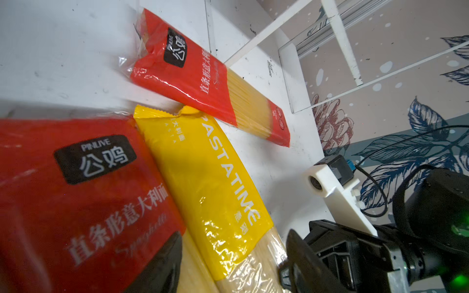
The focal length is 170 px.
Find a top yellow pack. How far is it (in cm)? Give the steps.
Pixel: (212, 188)
Opposite edges: (174, 116), (246, 256)
Size in pixels = sqrt((246 - 174)^2 + (256 - 116)^2) = 157 px
True size: about 14.4 cm
Distance from the camera = focal length * true size / size in pixels = 170 * 14.4 / 157 = 15.6 cm
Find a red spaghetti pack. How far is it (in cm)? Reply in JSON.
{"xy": [176, 69], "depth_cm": 16.9}
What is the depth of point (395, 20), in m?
0.530
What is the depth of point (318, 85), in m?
0.685
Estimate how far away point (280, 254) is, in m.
0.183
